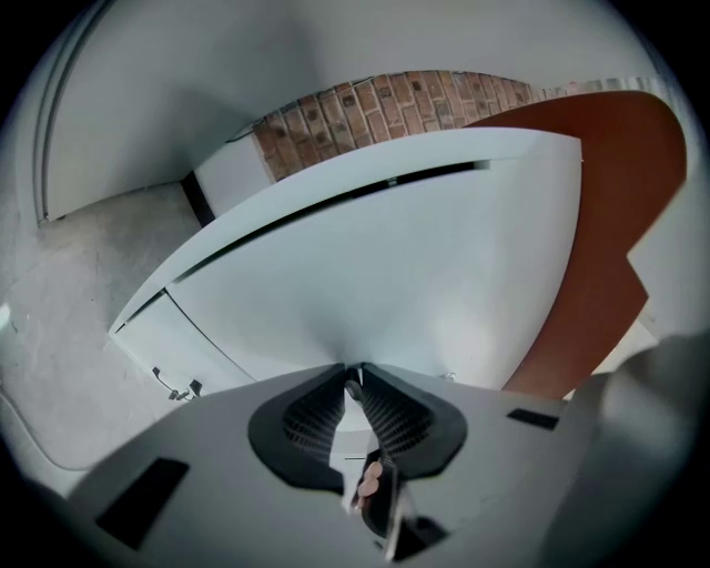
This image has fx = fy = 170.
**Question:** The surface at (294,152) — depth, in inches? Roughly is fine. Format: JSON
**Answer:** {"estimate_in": 18}

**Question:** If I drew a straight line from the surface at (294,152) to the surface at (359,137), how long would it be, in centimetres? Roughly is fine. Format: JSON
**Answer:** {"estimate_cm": 22}

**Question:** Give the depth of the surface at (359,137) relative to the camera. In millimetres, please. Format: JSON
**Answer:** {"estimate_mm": 435}

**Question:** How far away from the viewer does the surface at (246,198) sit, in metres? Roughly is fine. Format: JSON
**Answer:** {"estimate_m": 0.50}

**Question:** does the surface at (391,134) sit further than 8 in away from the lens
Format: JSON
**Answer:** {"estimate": true}

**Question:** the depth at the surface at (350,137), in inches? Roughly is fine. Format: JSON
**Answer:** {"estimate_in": 17}

